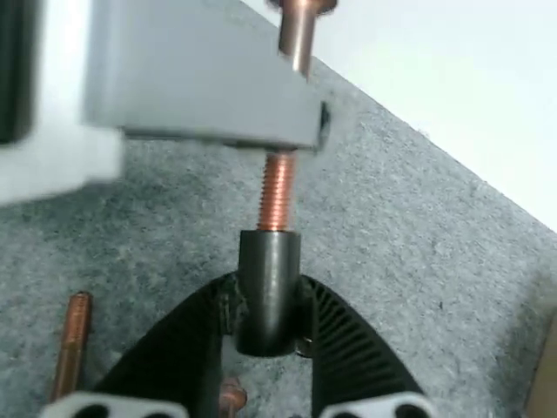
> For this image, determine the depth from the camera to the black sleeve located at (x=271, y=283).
113 mm or so.
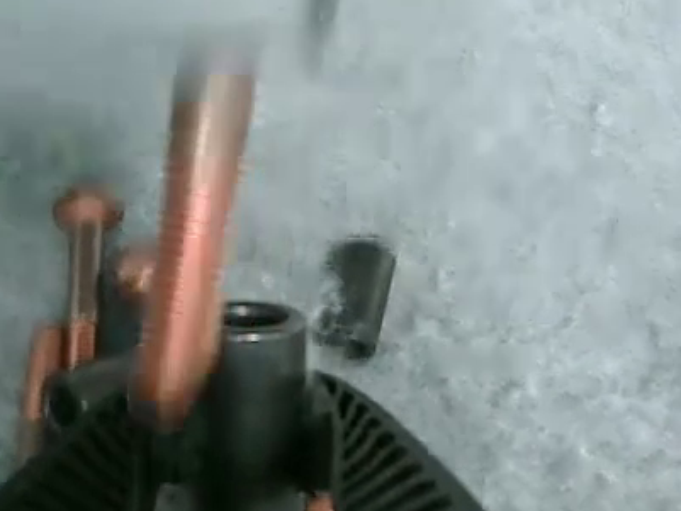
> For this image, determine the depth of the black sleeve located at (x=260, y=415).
113 mm or so.
